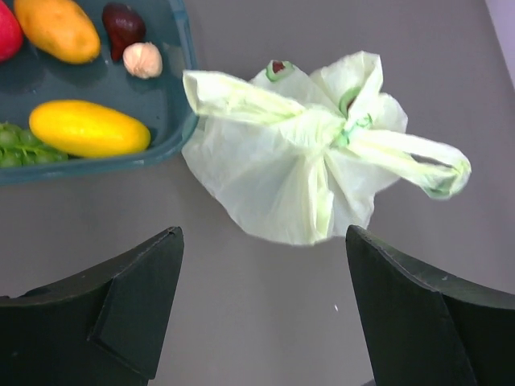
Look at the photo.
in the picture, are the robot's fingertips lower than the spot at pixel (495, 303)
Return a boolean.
False.
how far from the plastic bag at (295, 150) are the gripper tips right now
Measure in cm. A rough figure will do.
The gap is 15 cm.
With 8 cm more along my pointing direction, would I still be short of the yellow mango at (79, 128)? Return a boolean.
true
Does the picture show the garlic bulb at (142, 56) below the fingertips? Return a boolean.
False.
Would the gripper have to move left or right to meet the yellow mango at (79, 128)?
Left, as far as I can tell.
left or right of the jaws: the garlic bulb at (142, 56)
Left, I think.
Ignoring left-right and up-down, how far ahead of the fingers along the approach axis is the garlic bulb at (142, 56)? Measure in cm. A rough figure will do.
29 cm forward.
